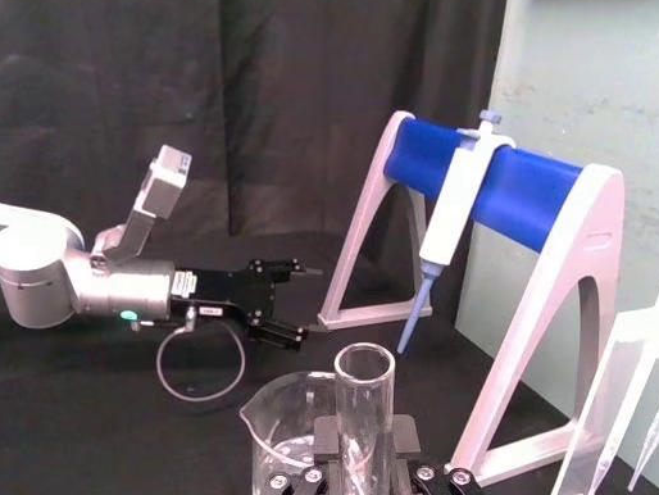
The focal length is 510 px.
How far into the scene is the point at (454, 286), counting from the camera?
1.055 m
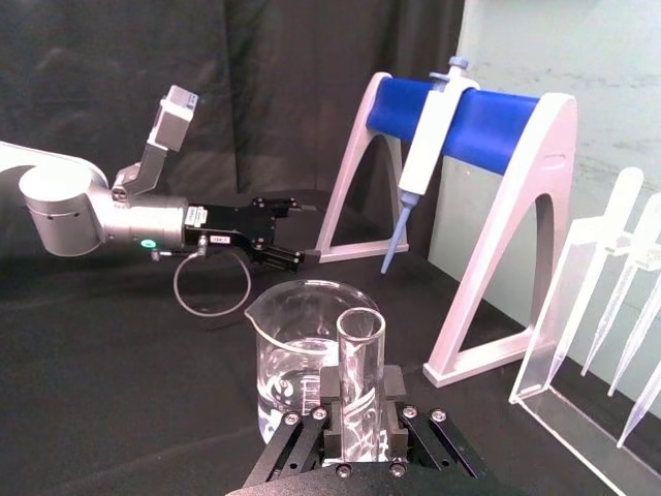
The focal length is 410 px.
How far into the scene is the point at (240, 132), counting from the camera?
0.849 m
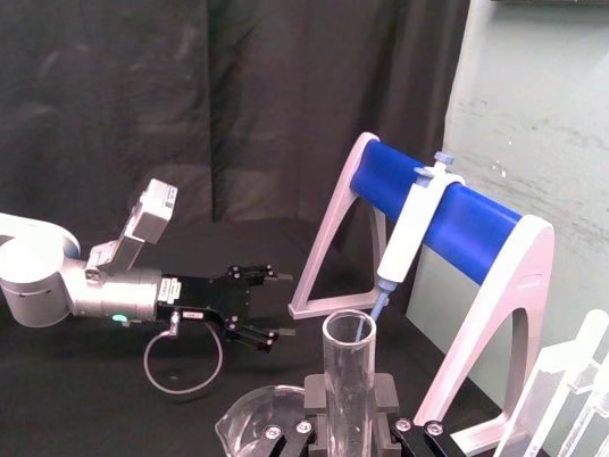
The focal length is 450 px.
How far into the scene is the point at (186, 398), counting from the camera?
0.499 m
